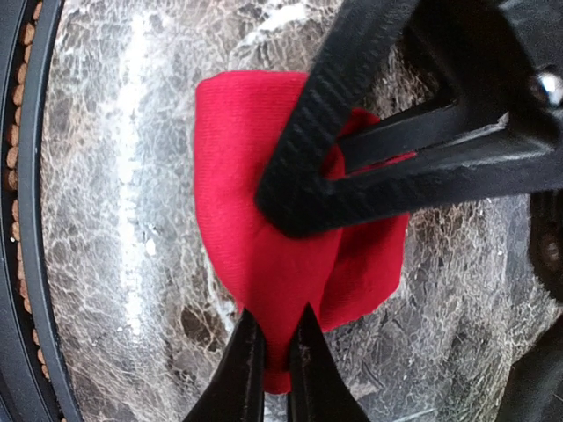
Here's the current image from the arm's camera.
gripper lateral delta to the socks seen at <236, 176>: Left: 1 cm
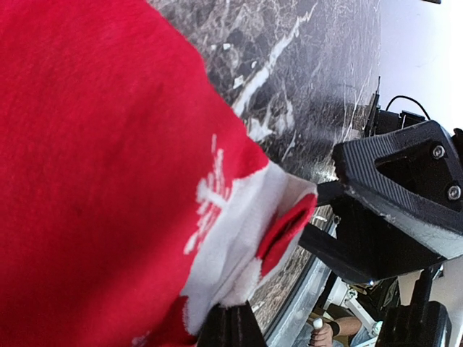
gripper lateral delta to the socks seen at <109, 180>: Left: 2 cm
